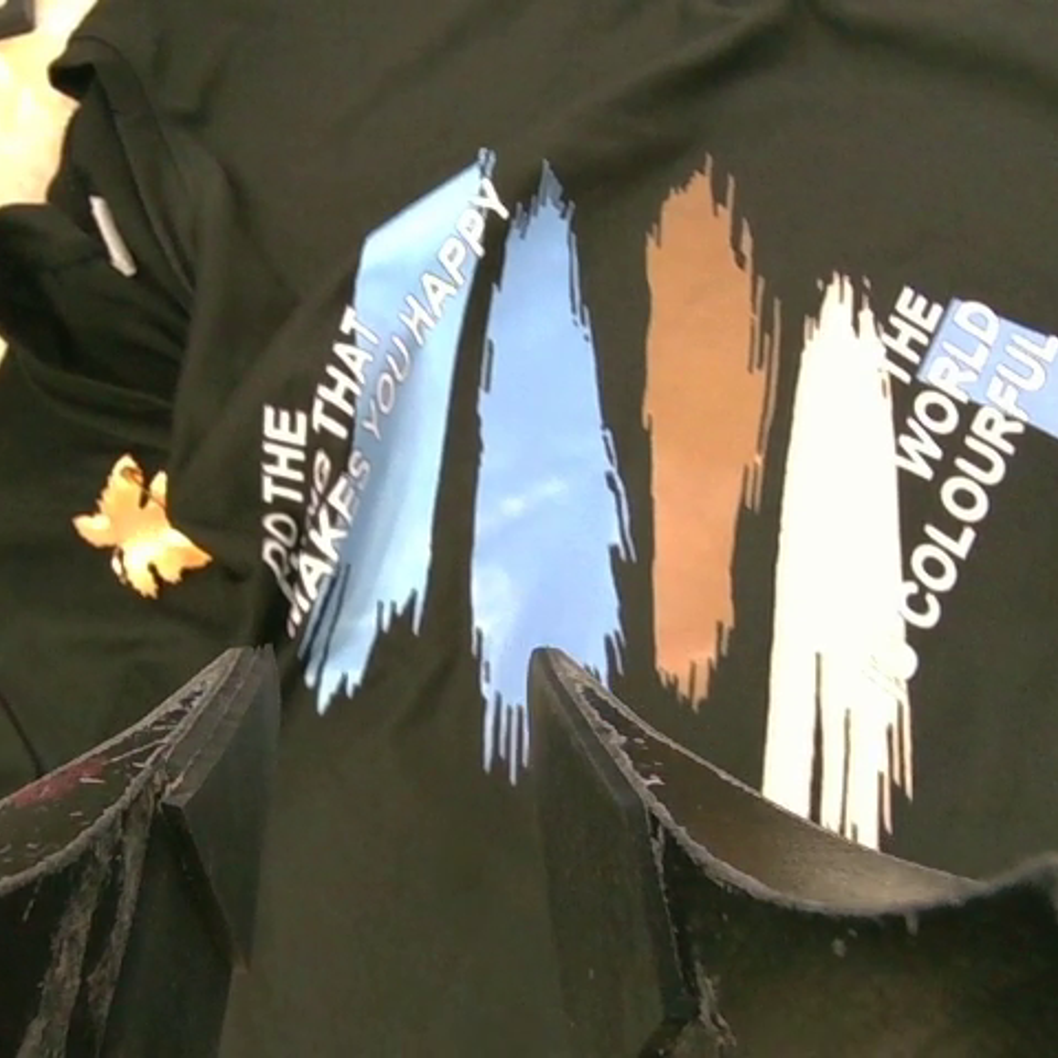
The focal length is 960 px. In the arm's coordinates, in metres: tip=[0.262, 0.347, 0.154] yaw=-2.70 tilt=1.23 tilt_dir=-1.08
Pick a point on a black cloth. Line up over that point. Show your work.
Black cloth: pixel (843, 430)
Where the gripper would land: (455, 771)
Error right in the image ≈ 0.122 m
Error up in the image ≈ 0.102 m
Image right, in the arm's axes = (cos(yaw), sin(yaw)) = (cos(-2.70), sin(-2.70)) = (-0.904, -0.427)
Image up, in the arm's axes = (-sin(yaw), cos(yaw)) = (0.427, -0.904)
Move = error right × image right + error up × image up = 0.122 × (-0.904, -0.427) + 0.102 × (0.427, -0.904) = (-0.067, -0.144) m
Goal = tip + move = (0.262, 0.347) + (-0.067, -0.144) = (0.195, 0.203) m
Distance to move = √((-0.067)² + (-0.144)²) = 0.159 m
Lined up before the move (within 0.02 m)? 0.159 ≥ 0.02, so no
